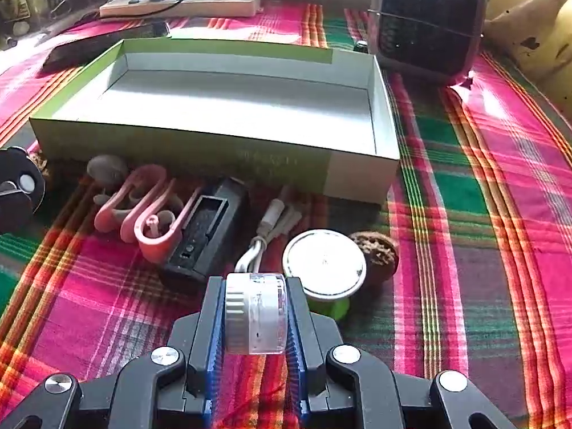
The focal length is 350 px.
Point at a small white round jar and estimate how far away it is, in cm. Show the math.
Location: (256, 312)
Endpoints: (224, 314), (287, 314)
Size in the image = 287 - 224 = 63 px
Actual size: about 1.9 cm
Distance from the camera = focal length * actual size / size in the image = 350 * 1.9 / 63 = 10.6 cm
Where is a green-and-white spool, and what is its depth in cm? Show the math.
Location: (324, 268)
Endpoints: (286, 247), (359, 291)
Size in the image = sqrt((359 - 286)^2 + (291 - 247)^2) = 85 px
Actual size: about 3.5 cm
Distance from the camera = focal length * actual size / size in the image = 350 * 3.5 / 85 = 14.4 cm
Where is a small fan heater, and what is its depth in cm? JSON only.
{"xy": [427, 16], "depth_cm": 27.4}
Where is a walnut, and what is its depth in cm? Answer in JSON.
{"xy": [374, 252], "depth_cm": 15.1}
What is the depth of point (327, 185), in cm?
19.3
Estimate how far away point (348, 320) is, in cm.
15.1
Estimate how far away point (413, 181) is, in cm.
21.6
